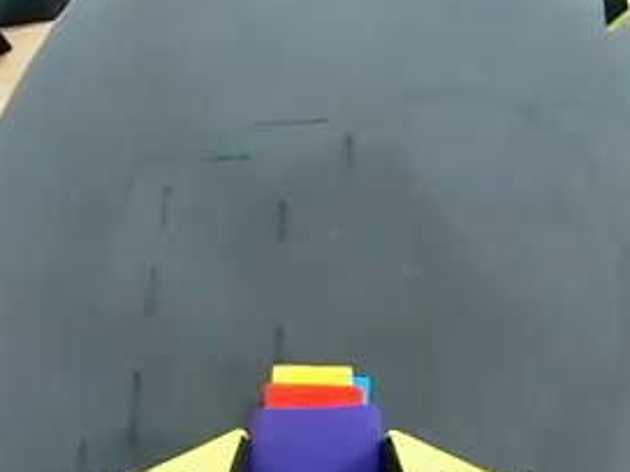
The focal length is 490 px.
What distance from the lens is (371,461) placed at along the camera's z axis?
10.1 centimetres

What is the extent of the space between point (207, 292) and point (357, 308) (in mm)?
93

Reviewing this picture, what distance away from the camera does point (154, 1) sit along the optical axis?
19.41 inches

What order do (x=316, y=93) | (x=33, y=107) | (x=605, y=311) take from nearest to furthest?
(x=605, y=311) → (x=316, y=93) → (x=33, y=107)

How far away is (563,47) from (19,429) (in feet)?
1.841

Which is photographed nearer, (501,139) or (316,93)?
(501,139)

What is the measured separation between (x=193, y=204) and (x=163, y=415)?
0.147 meters

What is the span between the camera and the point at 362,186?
334 mm

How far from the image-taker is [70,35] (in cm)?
47.5

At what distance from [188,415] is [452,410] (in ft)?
0.488

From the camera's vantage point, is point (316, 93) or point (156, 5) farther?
point (156, 5)

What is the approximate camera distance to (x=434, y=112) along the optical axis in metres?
0.369

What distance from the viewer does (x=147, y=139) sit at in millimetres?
372

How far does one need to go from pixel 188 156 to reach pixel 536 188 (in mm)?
258

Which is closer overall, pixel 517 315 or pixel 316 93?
pixel 517 315

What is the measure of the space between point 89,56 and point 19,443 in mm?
378

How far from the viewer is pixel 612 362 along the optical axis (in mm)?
255

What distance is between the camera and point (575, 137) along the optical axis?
1.152 feet

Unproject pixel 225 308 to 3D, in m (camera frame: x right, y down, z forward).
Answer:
(-0.054, 0.044, 0.291)

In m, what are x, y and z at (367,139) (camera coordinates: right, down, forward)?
(0.039, -0.072, 0.357)

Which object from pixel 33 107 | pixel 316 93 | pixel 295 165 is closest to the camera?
pixel 295 165

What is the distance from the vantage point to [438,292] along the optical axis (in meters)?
0.289

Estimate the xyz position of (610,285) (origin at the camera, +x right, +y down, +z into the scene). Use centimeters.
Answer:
(19.8, 3.2, 28.3)
